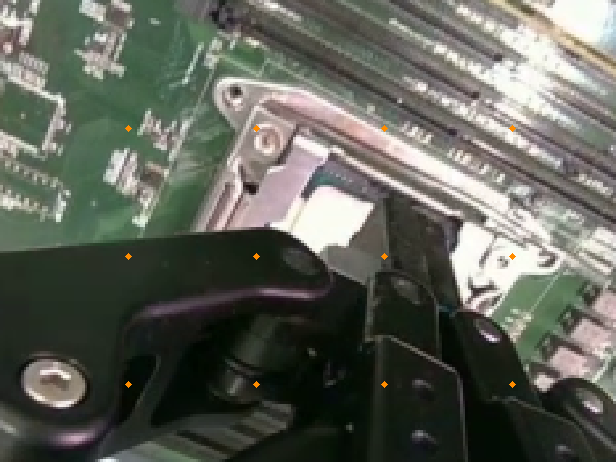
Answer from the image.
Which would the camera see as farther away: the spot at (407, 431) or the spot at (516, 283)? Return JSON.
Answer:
{"answer": "spot at (516, 283)"}
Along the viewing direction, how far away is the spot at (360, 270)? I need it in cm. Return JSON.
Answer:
{"answer_cm": 13.4}
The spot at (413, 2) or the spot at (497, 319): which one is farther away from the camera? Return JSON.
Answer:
{"answer": "spot at (497, 319)"}
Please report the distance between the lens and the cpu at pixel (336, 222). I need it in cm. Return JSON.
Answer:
{"answer_cm": 19.2}
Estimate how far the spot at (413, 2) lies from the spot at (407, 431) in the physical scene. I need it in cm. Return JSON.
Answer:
{"answer_cm": 12.2}
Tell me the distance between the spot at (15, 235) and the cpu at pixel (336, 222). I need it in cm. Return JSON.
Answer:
{"answer_cm": 9.1}
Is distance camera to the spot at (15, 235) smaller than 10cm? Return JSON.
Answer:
{"answer": false}
